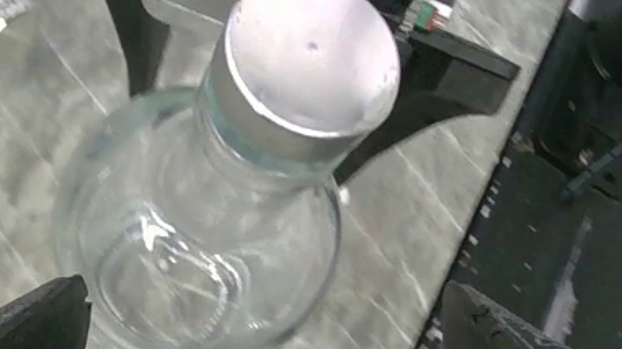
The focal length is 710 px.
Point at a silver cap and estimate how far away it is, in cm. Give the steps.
Position in the image: (306, 59)
Edges: (222, 36), (392, 104)
Span in pixels = sqrt((392 - 222)^2 + (104 - 36)^2) = 183 px
True span ≈ 3.2 cm
Distance = focal length * true span / span in pixels = 710 * 3.2 / 183 = 12.4 cm
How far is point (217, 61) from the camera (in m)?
0.124
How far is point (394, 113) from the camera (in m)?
0.256
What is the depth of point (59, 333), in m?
0.133
